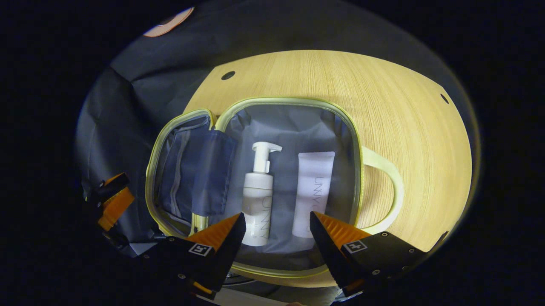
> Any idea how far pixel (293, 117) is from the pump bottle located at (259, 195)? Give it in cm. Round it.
16 cm
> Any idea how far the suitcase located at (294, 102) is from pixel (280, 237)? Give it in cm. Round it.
26 cm
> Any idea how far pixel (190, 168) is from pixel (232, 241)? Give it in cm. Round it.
23 cm
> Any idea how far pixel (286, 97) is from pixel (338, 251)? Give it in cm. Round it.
24 cm
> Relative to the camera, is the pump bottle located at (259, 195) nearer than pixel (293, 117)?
yes
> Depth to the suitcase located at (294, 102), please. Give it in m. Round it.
0.21 m
